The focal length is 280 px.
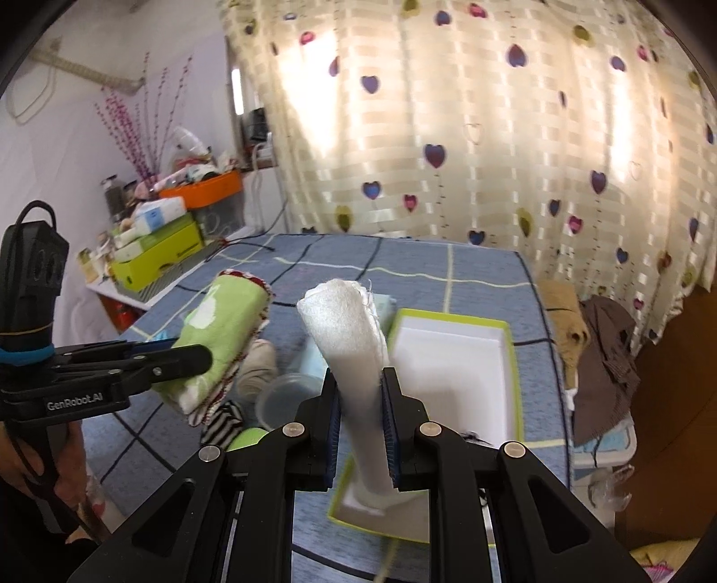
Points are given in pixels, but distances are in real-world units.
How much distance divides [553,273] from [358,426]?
0.77 m

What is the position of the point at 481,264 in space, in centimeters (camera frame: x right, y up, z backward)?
(25.7, 8.3, -53.0)

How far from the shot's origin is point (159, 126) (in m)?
0.68

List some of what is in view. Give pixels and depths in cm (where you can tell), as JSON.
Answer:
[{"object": "rolled white cloth", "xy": [350, 341], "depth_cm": 10.4}, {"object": "clear lid", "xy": [287, 395]}]

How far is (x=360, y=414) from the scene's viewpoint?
11.2cm

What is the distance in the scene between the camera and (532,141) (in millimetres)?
453

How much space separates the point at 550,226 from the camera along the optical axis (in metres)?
0.54

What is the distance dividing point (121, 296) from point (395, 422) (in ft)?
2.90

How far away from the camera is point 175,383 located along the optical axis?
0.14 m

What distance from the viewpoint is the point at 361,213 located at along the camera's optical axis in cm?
67.3

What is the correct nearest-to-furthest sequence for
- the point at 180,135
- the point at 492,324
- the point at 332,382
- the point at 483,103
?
the point at 332,382, the point at 492,324, the point at 483,103, the point at 180,135

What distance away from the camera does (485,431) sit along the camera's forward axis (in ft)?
0.82

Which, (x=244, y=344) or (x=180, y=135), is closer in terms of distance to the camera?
(x=244, y=344)

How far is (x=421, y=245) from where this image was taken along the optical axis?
2.014 ft

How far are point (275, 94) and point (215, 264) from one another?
18.60 inches

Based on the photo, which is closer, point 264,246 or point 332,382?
point 332,382

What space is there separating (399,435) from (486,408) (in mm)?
252

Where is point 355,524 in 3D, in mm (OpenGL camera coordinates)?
(-2, -186, -179)
